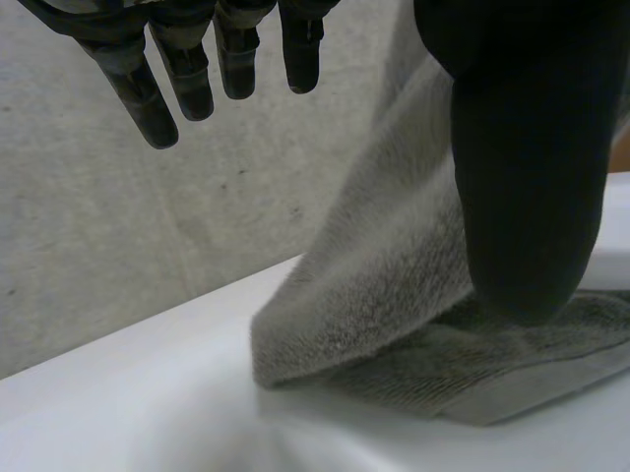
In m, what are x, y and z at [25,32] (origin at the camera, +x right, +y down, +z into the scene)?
(-0.364, -0.259, 0.481)

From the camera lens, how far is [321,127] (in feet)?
2.33

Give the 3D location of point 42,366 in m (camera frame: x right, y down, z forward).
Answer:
(-0.346, 0.161, 0.484)

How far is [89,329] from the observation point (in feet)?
1.73

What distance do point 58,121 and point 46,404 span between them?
1.145 feet

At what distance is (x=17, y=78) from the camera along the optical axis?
47.8cm

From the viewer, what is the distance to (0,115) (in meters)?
0.47

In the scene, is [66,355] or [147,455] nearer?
[147,455]

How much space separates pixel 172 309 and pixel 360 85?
535mm

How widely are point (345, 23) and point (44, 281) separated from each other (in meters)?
0.66

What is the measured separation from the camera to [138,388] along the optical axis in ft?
1.23

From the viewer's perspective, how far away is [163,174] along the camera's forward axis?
572 millimetres

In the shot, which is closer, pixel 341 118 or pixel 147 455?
pixel 147 455

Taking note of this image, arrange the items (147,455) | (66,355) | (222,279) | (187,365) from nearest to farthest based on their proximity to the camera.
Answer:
(147,455) < (187,365) < (66,355) < (222,279)

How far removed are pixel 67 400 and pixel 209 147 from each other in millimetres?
387

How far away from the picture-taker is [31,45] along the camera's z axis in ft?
1.59

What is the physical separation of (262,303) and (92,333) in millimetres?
242

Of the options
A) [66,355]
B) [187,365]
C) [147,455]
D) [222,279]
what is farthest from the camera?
[222,279]

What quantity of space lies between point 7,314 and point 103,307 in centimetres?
10.7

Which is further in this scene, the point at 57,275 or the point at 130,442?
the point at 57,275

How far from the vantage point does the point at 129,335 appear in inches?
20.18

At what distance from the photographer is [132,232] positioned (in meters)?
0.55

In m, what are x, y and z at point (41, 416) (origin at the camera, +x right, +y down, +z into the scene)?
(-0.258, 0.167, 0.360)
